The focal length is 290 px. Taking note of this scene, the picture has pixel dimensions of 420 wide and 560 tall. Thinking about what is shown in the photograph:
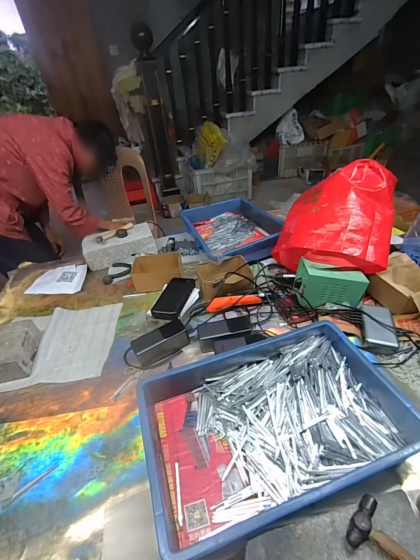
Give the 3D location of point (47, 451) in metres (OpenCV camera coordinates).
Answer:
(-0.303, 0.322, 0.525)

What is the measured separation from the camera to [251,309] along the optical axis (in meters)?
0.784

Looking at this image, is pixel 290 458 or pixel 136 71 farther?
pixel 136 71

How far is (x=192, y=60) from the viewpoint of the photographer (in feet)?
7.754

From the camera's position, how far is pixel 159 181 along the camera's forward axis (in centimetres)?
269.6

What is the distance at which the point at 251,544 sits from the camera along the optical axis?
0.344 meters

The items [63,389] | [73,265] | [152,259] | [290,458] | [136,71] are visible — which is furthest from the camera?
[136,71]

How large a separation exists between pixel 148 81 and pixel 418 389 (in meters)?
2.485

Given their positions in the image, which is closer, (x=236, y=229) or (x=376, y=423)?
(x=376, y=423)

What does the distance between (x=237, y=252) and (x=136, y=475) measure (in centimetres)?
65.4

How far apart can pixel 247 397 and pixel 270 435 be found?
83mm

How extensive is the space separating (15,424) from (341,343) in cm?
69.2

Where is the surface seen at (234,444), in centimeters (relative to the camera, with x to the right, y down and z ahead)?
(4.4, 29.3, 48.5)

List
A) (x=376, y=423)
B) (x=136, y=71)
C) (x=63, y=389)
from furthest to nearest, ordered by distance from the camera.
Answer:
(x=136, y=71)
(x=63, y=389)
(x=376, y=423)

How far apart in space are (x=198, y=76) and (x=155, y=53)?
346mm

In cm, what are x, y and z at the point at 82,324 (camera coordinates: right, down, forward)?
(-35.3, 12.7, 80.7)

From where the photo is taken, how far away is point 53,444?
0.536 meters

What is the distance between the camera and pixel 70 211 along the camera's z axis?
119.2 centimetres

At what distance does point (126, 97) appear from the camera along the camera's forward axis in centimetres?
229.6

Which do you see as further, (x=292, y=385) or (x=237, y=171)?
(x=237, y=171)

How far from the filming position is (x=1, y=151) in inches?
42.08

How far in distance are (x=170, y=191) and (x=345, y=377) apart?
2.398m

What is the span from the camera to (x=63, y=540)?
0.410 metres
